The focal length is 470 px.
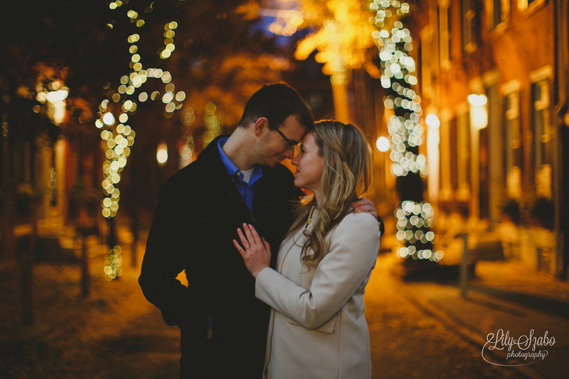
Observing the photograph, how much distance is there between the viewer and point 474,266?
29.3 feet

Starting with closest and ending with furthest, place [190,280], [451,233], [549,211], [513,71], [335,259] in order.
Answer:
[335,259], [190,280], [549,211], [513,71], [451,233]

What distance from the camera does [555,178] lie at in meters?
8.71

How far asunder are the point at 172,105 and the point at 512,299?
33.1ft

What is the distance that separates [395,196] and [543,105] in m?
3.52

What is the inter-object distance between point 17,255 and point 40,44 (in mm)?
7318

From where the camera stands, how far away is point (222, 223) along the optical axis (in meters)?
2.55

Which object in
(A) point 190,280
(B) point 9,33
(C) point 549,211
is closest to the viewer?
(A) point 190,280

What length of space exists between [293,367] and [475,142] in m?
12.2

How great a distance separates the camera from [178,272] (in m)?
2.68

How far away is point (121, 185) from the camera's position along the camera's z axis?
11.3 metres

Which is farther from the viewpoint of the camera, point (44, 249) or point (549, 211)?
point (44, 249)

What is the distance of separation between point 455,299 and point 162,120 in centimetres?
1050

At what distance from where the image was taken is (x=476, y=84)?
12.9m

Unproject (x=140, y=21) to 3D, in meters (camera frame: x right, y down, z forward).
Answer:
(-2.09, -2.44, 6.89)

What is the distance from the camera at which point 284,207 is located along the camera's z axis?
290 cm

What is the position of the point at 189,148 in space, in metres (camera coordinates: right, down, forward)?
(-6.45, -2.83, 32.22)

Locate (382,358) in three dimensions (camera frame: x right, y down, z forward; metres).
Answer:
(1.03, 1.78, 4.99)

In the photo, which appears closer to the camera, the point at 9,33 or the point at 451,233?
the point at 9,33

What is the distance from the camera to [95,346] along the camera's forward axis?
5.45 meters

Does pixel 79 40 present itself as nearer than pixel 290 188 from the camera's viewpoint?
No

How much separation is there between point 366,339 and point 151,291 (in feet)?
3.78

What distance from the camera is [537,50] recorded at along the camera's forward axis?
31.7ft
